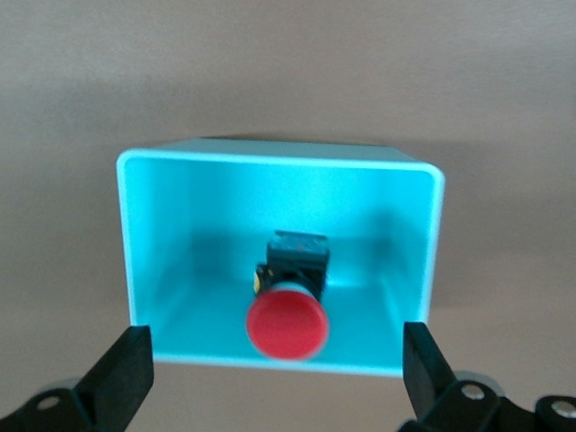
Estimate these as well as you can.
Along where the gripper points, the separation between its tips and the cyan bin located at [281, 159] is 36 mm.
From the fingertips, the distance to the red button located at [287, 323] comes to 34 mm.
